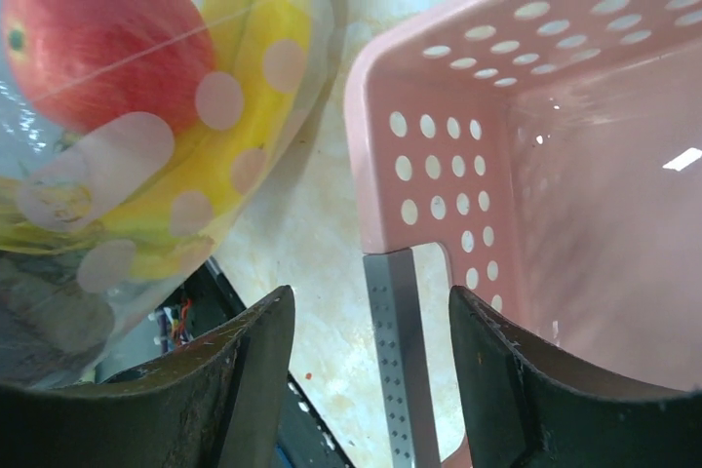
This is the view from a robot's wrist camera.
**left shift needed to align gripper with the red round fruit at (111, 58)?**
Yes.

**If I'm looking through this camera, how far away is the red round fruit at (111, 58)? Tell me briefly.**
It's roughly 160 millimetres from the lens.

